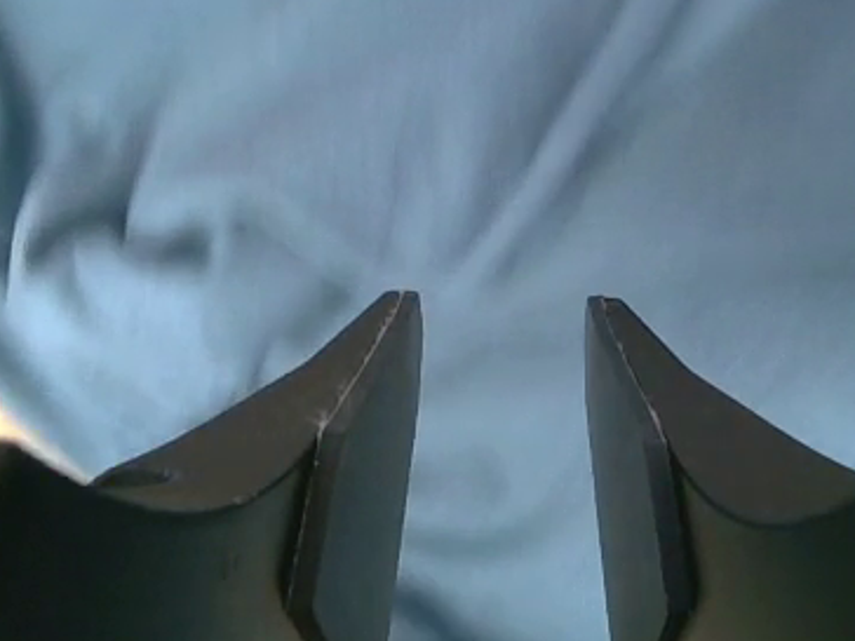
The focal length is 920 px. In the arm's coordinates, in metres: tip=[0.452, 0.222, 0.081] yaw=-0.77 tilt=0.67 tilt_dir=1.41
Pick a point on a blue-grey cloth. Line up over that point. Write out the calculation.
Blue-grey cloth: at (795, 52)
Spot straight below the gripper: (620, 195)
Gap right in the image ~ 0.034 m
Gap up in the image ~ 0.035 m
Image right, in the arm's axes = (cos(yaw), sin(yaw)) = (cos(-0.77), sin(-0.77)) = (0.718, -0.696)
Image up, in the arm's axes = (-sin(yaw), cos(yaw)) = (0.696, 0.718)
Move = gap right * image right + gap up * image up = 0.034 * (0.718, -0.696) + 0.035 * (0.696, 0.718) = (0.049, 0.001) m
Goal = tip + move = (0.452, 0.222) + (0.049, 0.001) = (0.501, 0.223) m
Distance to move = sqrt(0.049**2 + 0.001**2) = 0.049 m
Lined up before the move (within 0.02 m)? 0.049 >= 0.02, so no
